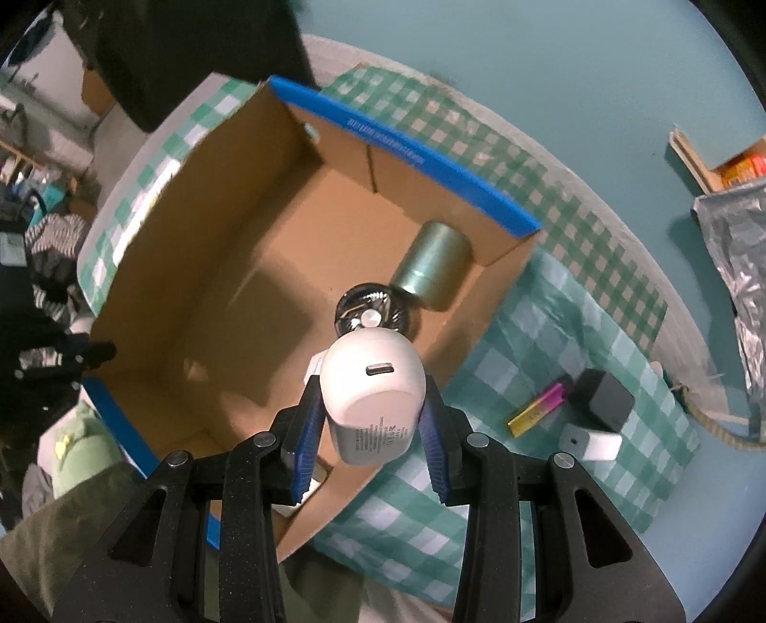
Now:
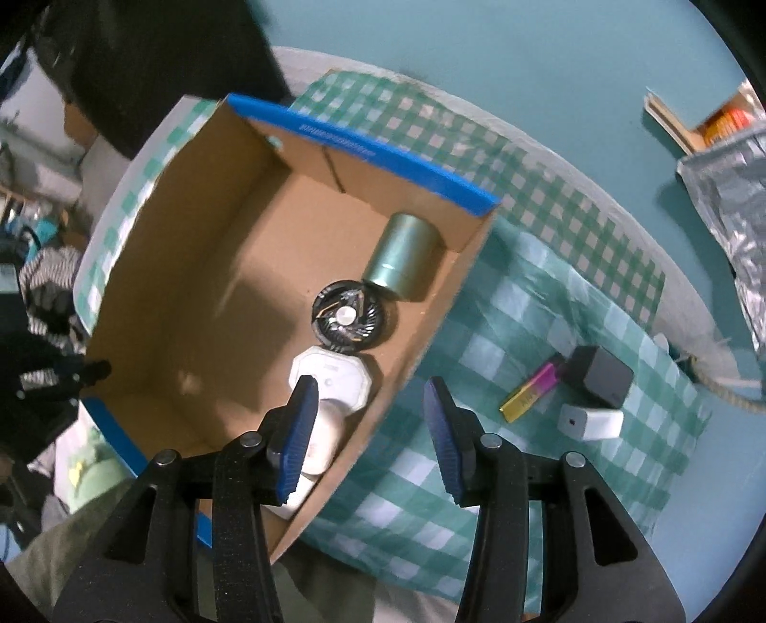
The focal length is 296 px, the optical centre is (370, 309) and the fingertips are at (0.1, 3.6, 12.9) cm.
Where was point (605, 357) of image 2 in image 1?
[611, 382]
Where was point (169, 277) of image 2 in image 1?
[184, 261]
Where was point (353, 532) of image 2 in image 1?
[351, 532]
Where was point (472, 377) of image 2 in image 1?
[484, 390]
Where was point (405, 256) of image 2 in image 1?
[436, 265]
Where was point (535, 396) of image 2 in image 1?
[542, 414]
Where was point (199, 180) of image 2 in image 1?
[229, 163]
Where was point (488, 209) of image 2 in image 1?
[530, 232]
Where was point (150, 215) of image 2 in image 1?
[173, 194]
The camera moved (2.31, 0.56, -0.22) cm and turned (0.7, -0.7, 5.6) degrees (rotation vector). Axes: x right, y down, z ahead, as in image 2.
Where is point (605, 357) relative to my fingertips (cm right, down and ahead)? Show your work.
In image 1: (611, 382)
Lens distortion: too large to triangulate
Depth by eye ≈ 20.1 cm
Right of the camera ≈ 21.1 cm
Down from the camera ≈ 4.3 cm
Offset = (right, down, depth) − fingertips = (21.1, 4.3, 20.1) − (0.1, 3.6, 12.9) = (21.0, 0.7, 7.2) cm
Between the fingers? no
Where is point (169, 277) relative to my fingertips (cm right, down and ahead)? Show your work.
In image 1: (184, 261)
Lens distortion: too large to triangulate
Depth by eye ≈ 23.6 cm
Right of the camera ≈ -19.4 cm
Down from the camera ≈ -3.1 cm
Offset = (right, down, depth) − fingertips = (-19.4, -3.1, 23.6) − (0.1, 3.6, 12.9) = (-19.5, -6.7, 10.7) cm
Between the fingers? no
